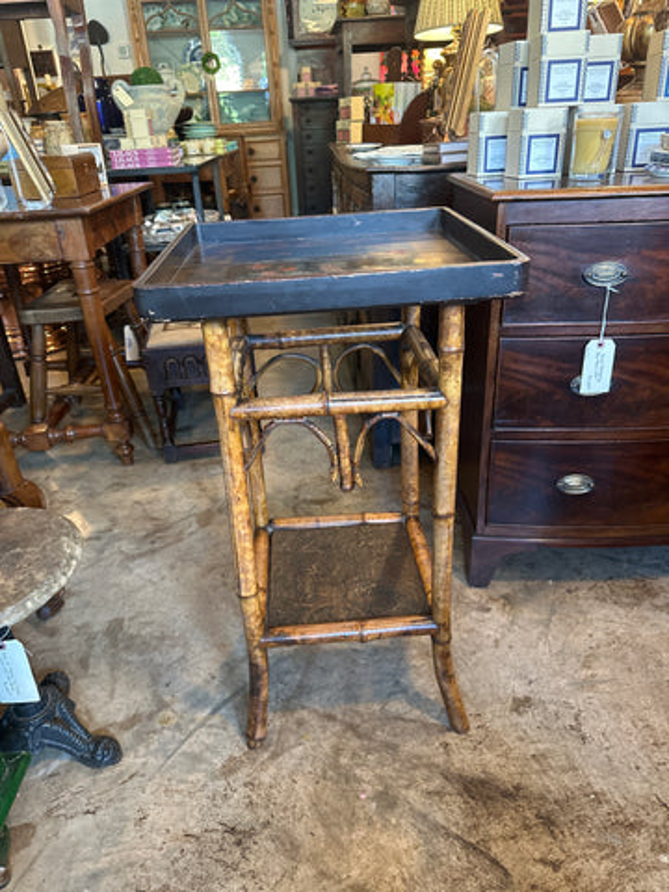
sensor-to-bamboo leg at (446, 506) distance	1.23 m.
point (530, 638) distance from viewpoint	1.53 m.
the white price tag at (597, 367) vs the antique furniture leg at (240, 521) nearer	The antique furniture leg.
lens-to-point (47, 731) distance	1.31 m.
